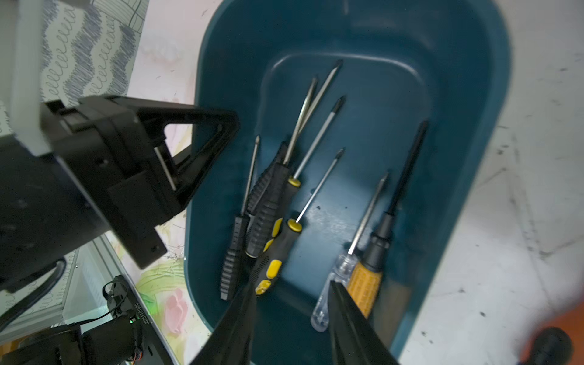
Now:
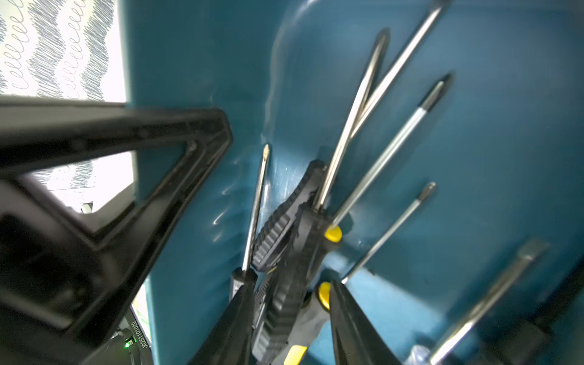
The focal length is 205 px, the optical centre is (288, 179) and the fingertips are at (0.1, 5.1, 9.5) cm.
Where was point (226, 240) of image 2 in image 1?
[232, 195]
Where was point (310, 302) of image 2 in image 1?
[282, 228]
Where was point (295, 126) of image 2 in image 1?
[271, 124]
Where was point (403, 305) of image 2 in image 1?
[335, 225]
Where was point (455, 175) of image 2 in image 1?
[349, 144]
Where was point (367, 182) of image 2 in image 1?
[311, 150]
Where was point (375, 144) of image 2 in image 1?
[314, 132]
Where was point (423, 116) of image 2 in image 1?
[333, 115]
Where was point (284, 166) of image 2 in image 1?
[265, 148]
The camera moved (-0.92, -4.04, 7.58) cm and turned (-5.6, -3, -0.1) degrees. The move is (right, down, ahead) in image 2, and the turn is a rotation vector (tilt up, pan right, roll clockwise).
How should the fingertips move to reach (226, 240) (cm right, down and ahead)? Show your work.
Same point in image 1: (232, 195)
Lens distortion: small
Without the rotation = (232, 195) rotated by (5.6, 3, 0.1) degrees = (244, 175)
Shift in y = 175 - 240 = -65 px
Pixels from centre = 175 - 179 = -4 px
Depth = (focal length * move down - pixels from centre * move ahead) / shift = (205 * (-4.04) - (-4) * 7.58) / (-65) = (-828.2 - (-30.32)) / (-65) = -797.88 / (-65) = 12.3 cm
Right of the camera: about -3.8 cm
Down from the camera: about 3.4 cm
Offset = (right, down, depth) - fingertips = (-3.8, 3.4, 12.3) - (0.1, 5.1, 9.5) = (-3.9, -1.7, 2.8) cm
Would the fingertips close on that exact spot? no
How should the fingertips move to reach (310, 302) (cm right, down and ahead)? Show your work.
Same point in image 1: (282, 228)
Lens distortion: small
Without the rotation = (282, 228) rotated by (5.6, 3, 0.1) degrees = (293, 207)
Shift in y = 207 - 302 = -95 px
Pixels from centre = 207 - 179 = 28 px
Depth = (focal length * move down - pixels from centre * move ahead) / shift = (205 * (-4.04) - 28 * 7.58) / (-95) = (-828.2 - 212.24) / (-95) = -1040.44 / (-95) = 11.0 cm
Right of the camera: about 1.2 cm
Down from the camera: about 6.2 cm
Offset = (right, down, depth) - fingertips = (1.2, 6.2, 11.0) - (0.1, 5.1, 9.5) = (1.1, 1.1, 1.5) cm
Would the fingertips close on that exact spot? maybe
